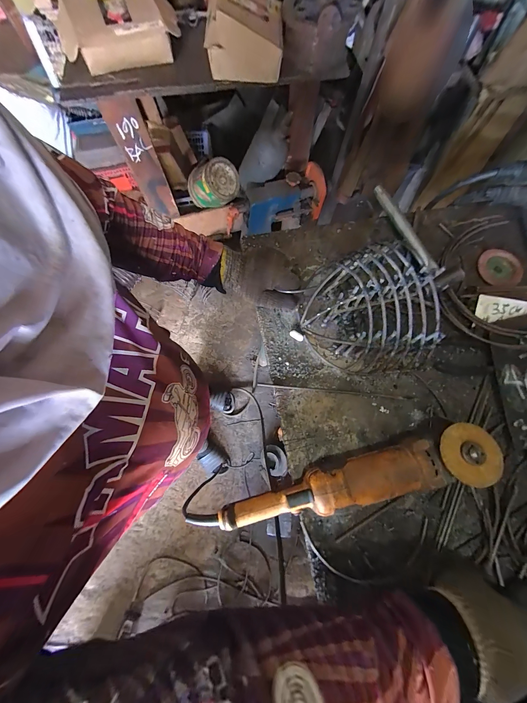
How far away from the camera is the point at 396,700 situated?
200mm

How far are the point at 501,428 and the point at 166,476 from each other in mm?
539

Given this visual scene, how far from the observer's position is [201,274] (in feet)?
1.36

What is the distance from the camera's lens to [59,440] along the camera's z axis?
0.17m

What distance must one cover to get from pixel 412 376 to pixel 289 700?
424mm

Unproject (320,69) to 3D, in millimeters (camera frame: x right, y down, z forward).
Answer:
(195, -967, 877)

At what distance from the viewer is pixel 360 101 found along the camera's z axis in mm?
925

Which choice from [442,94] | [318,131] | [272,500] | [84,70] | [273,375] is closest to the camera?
[272,500]

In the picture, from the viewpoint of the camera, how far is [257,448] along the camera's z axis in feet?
4.04

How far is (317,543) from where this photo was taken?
1.232ft

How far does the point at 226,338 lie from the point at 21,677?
1.28 m

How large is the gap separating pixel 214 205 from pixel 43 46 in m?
0.89

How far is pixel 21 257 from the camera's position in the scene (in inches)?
6.61

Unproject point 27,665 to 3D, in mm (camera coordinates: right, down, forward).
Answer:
(-130, 173, 141)

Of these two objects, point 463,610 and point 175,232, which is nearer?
point 463,610

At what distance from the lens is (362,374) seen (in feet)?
1.48

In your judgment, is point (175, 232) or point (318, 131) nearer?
point (175, 232)

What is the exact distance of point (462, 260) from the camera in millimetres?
526

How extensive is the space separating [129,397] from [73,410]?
0.09 meters

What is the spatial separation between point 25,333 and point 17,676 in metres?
0.18

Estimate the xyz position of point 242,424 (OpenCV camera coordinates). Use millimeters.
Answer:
(-106, 361, 1269)

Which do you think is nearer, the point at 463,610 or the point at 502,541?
the point at 463,610

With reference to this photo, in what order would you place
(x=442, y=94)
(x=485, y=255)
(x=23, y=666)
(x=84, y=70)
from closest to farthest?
(x=23, y=666) → (x=485, y=255) → (x=84, y=70) → (x=442, y=94)
